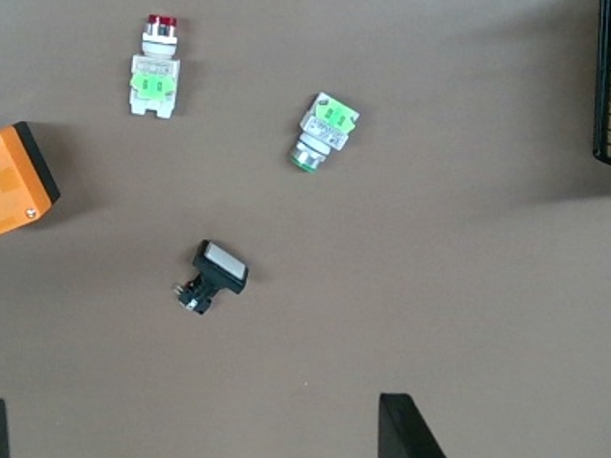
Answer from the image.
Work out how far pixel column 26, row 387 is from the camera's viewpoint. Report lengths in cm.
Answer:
59.8
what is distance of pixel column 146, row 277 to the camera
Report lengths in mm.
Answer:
575
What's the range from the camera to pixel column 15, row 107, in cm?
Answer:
51.2
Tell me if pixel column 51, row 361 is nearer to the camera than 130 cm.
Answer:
yes
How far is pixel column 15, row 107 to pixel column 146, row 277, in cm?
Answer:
19.2
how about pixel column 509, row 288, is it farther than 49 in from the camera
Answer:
no
